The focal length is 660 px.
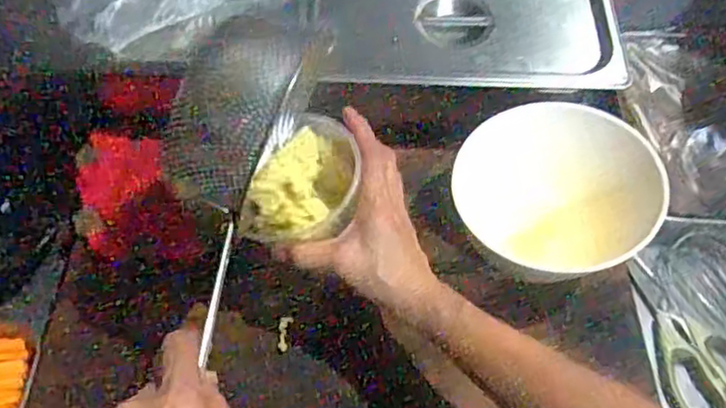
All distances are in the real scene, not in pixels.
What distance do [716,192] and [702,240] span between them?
0.09 meters

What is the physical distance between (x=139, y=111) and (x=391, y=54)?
0.24 metres

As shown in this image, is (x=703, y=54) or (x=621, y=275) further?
(x=703, y=54)

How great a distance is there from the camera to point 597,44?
2.036ft

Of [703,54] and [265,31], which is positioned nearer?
[265,31]

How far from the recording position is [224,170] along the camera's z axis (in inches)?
24.50

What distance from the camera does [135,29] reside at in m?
0.61

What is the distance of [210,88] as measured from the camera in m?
0.63

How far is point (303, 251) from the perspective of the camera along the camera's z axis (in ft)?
1.57

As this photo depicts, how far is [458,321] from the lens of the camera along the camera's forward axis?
17.14 inches

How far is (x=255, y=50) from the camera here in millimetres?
642

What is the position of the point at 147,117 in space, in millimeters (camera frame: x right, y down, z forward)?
(-198, -79, 617)

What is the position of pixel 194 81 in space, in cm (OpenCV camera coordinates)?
(-15.6, -11.4, 62.0)

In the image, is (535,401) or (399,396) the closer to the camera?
(535,401)

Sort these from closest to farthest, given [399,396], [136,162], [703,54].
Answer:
[399,396], [136,162], [703,54]

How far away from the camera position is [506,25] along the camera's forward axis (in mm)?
636

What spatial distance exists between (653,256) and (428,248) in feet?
0.76

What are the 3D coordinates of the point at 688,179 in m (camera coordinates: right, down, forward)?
(0.338, -0.026, 0.671)

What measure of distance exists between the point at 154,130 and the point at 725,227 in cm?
55.3

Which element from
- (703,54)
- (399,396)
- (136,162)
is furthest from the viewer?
(703,54)

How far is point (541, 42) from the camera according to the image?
2.061 feet

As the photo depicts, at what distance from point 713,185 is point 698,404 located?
25.2 cm

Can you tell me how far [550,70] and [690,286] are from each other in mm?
250
